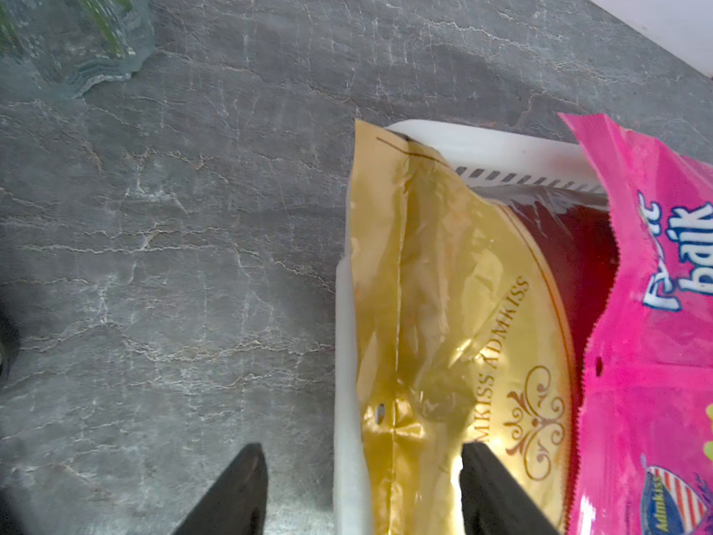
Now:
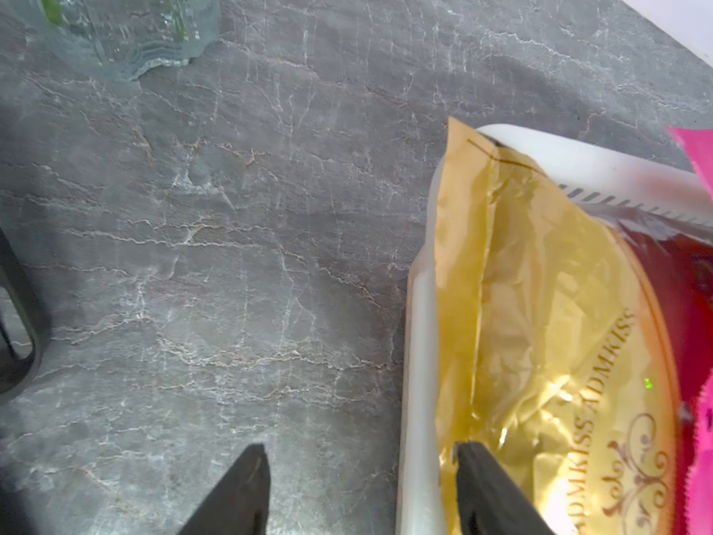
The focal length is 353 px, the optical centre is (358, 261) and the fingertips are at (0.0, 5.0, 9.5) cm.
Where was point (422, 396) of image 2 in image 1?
[345, 368]
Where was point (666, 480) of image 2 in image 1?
[562, 421]
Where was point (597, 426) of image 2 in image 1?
[497, 379]
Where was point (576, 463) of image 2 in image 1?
[480, 412]
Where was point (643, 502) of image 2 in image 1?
[542, 441]
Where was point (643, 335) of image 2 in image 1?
[536, 298]
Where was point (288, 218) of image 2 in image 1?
[241, 217]
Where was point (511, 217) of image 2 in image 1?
[420, 204]
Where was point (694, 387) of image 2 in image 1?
[583, 340]
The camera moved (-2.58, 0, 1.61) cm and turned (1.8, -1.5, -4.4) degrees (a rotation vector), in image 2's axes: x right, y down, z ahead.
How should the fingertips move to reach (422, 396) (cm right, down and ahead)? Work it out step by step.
Match in image 1: (345, 368)
Lens distortion: small
Without the rotation = (345, 368) rotated by (-1.8, 1.5, 4.4) degrees = (345, 379)
Disparity in x = 345 - 422 = -77 px
Pixels from centre = 345 - 358 = -13 px
Depth = (focal length * move right - pixels from centre * move ahead) / disparity = (353 * (-2.58) - (-13) * 1.61) / (-77) = (-910.74 - (-20.93)) / (-77) = -889.81 / (-77) = 11.6 cm
Right of the camera ≈ 2.1 cm
Down from the camera ≈ 4.2 cm
From the fingertips = (right, down, depth) - fingertips = (2.1, 4.2, 11.6) - (0.0, 5.0, 9.5) = (2.1, -0.8, 2.1) cm
Between the fingers? no
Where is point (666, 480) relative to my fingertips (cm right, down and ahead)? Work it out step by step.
Match in image 1: (562, 421)
Lens distortion: small
Without the rotation = (562, 421) rotated by (-1.8, 1.5, 4.4) degrees = (564, 453)
Disparity in x = 564 - 666 = -102 px
Pixels from centre = 564 - 358 = 206 px
Depth = (focal length * move right - pixels from centre * move ahead) / disparity = (353 * (-2.58) - 206 * 1.61) / (-102) = (-910.74 - 331.66) / (-102) = -1242.4 / (-102) = 12.2 cm
Right of the camera ≈ 10.7 cm
Down from the camera ≈ 7.1 cm
From the fingertips = (right, down, depth) - fingertips = (10.7, 7.1, 12.2) - (0.0, 5.0, 9.5) = (10.7, 2.1, 2.7) cm
Between the fingers? no
